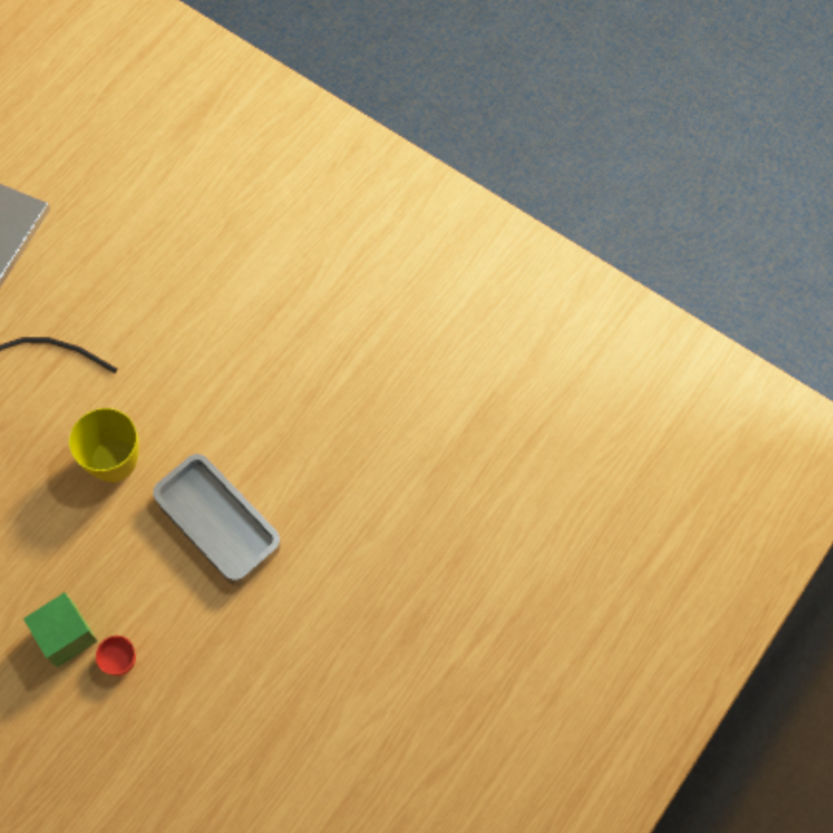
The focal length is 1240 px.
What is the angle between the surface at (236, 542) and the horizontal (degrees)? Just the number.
0
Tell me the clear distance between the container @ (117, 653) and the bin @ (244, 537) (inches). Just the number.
4.1
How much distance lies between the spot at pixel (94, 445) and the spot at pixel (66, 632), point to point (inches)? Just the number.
7.8
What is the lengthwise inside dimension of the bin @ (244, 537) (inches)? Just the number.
4.5
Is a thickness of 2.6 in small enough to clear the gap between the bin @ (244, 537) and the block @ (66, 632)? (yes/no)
yes
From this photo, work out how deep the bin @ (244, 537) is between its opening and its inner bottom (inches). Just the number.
0.6
